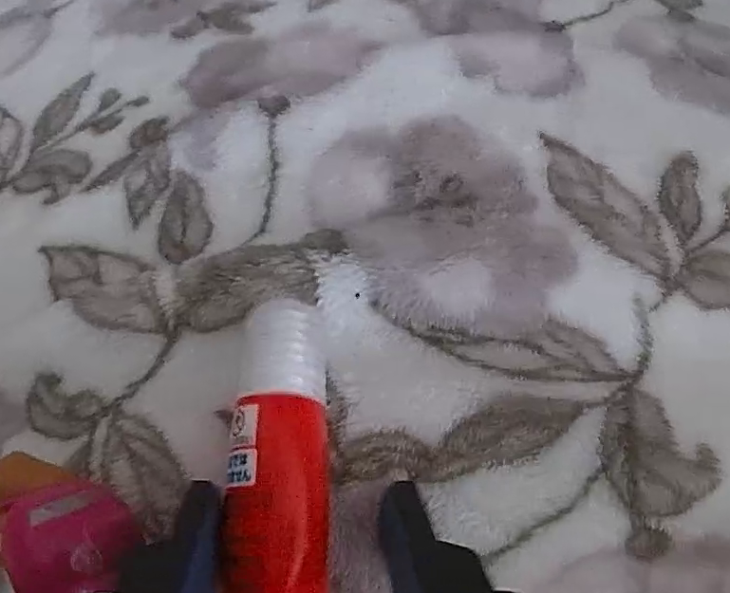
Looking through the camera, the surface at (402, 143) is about 6 in away.
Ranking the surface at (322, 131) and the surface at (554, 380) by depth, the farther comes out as the surface at (322, 131).
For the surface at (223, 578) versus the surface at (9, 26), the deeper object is the surface at (9, 26).
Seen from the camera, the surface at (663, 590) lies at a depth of 4 in.
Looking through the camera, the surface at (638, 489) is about 5 in away.
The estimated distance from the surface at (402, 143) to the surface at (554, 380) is 3 in.
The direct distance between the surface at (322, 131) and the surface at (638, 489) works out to 5 in.
